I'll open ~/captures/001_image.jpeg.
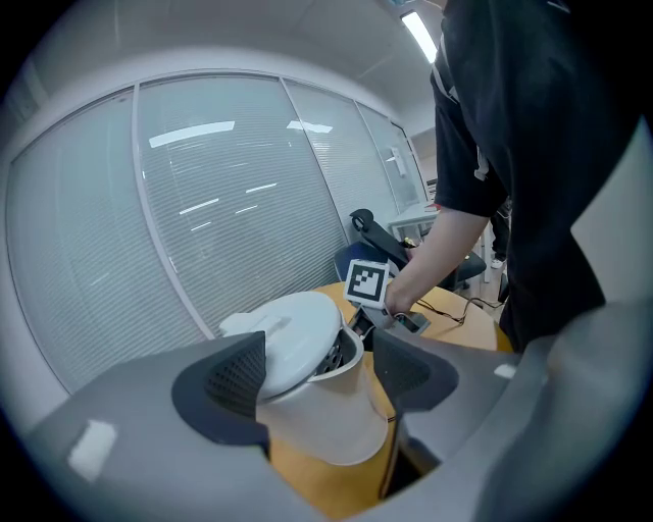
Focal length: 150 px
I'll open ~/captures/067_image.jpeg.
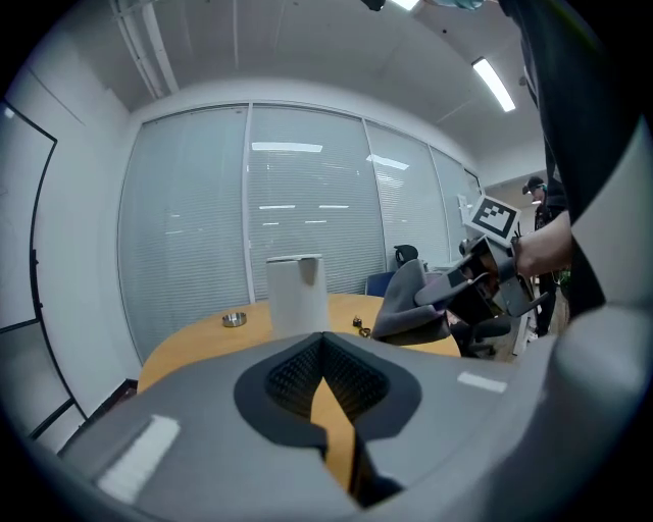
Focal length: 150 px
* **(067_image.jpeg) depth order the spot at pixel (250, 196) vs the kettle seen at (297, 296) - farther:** the spot at pixel (250, 196)
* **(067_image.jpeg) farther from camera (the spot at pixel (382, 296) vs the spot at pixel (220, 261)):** the spot at pixel (382, 296)
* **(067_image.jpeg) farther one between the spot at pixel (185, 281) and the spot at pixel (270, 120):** the spot at pixel (270, 120)
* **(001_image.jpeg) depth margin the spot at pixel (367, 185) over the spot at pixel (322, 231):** 38 centimetres
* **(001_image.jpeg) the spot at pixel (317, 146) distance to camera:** 107 centimetres
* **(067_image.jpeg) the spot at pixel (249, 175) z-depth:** 96 centimetres
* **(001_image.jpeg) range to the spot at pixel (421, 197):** 277 centimetres
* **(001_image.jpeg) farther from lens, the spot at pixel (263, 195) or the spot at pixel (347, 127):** the spot at pixel (347, 127)
